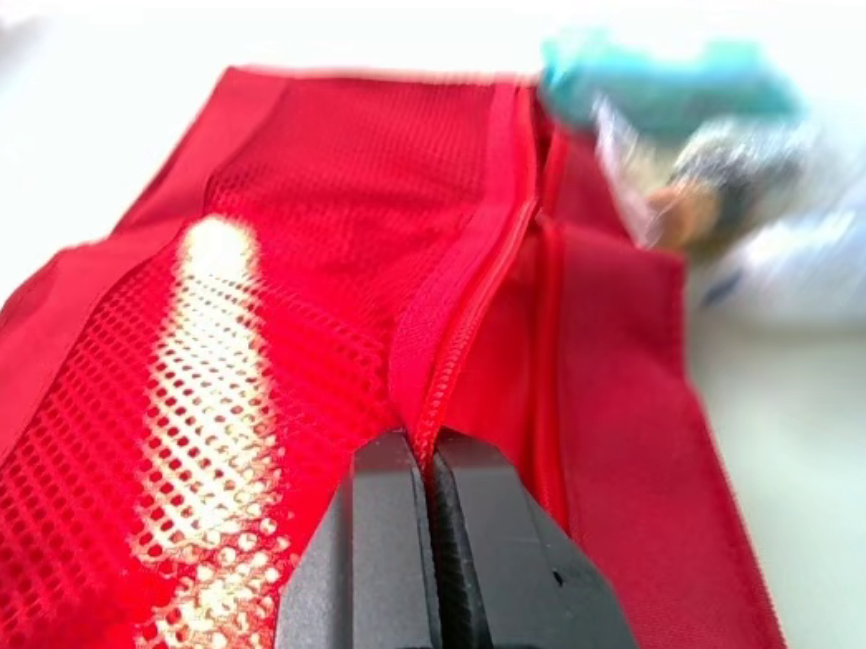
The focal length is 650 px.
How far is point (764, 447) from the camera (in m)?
0.15
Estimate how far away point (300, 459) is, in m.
0.12
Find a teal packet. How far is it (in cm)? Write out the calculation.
Location: (664, 95)
Edge pixels: (543, 77), (795, 97)
Apparent span = √((795 - 543)² + (97 - 77)²) = 253 px
Real span ≈ 9.5 cm
Distance from the camera = focal length × real span / apparent span = 650 × 9.5 / 253 = 24.4 cm
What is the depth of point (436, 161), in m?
0.21
